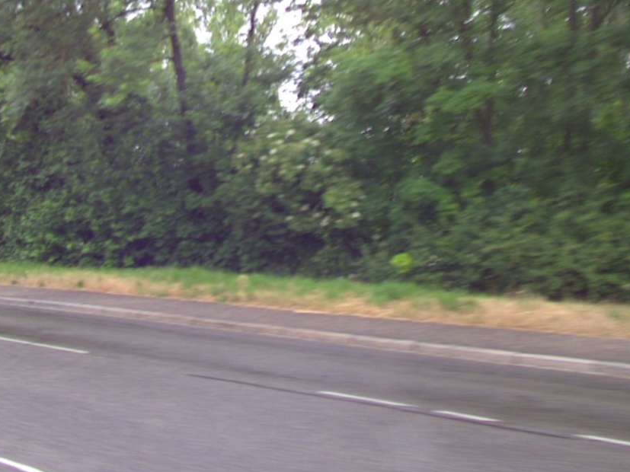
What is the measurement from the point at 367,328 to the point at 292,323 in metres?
1.15

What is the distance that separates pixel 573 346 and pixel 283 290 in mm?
5240

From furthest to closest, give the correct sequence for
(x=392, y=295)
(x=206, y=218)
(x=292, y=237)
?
(x=206, y=218)
(x=292, y=237)
(x=392, y=295)

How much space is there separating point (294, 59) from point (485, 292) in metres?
9.12

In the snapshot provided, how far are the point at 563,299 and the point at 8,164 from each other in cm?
1445

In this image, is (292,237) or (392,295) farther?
(292,237)

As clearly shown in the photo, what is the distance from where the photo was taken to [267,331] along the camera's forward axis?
11.2m

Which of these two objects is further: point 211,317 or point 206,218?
point 206,218

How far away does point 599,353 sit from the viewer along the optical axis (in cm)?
984

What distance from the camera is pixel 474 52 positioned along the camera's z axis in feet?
48.9

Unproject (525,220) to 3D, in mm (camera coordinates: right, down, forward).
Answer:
(3426, -271, 13810)

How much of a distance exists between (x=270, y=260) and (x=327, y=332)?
226 inches

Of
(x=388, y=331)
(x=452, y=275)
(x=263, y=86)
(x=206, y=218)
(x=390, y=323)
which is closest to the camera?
(x=388, y=331)

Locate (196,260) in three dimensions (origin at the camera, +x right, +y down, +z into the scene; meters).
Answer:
(-2.74, 0.57, 17.67)

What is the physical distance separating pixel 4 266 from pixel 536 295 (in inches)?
549

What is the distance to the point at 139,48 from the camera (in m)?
14.2

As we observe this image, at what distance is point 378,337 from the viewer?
10.8m

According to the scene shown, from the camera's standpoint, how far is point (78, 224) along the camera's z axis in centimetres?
1935

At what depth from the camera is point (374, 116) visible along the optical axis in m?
15.0

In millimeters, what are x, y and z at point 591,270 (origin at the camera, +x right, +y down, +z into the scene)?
(4254, 510, 13309)

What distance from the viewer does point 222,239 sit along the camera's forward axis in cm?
1730

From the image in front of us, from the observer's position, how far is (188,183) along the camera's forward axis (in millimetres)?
17606

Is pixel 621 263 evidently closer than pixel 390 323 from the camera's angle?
No
